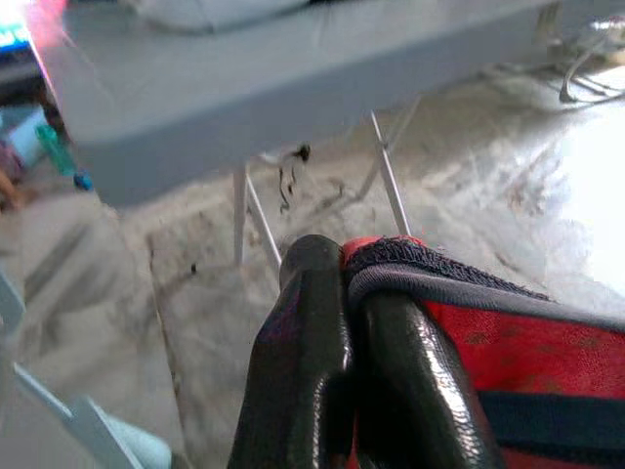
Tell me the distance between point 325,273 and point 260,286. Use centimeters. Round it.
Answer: About 97 centimeters apart.
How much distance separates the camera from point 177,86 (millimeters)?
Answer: Depth: 253 millimeters.
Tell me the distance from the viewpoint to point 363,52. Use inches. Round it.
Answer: It's roughly 11 inches from the lens.
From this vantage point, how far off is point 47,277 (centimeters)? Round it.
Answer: The depth is 110 centimeters.
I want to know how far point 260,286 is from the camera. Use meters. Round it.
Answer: I'd say 1.02 meters.
